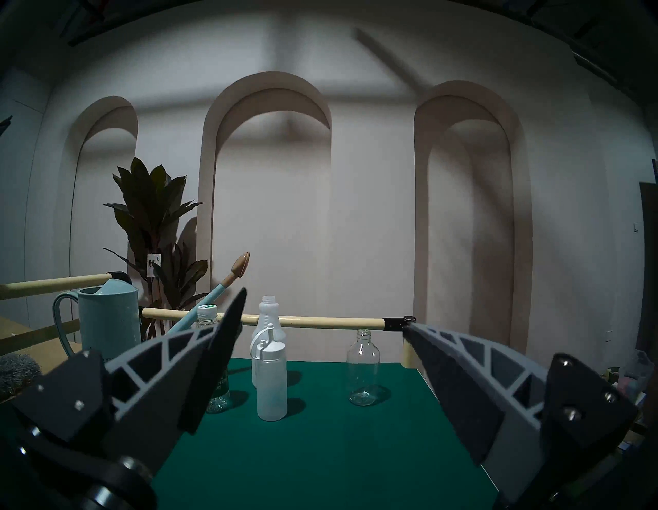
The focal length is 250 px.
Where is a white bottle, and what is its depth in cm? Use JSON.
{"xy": [268, 353], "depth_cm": 39.1}
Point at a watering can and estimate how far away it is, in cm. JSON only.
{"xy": [108, 309], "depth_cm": 37.8}
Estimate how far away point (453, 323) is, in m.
1.626
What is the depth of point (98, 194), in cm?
164.3
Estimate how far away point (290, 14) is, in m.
1.460
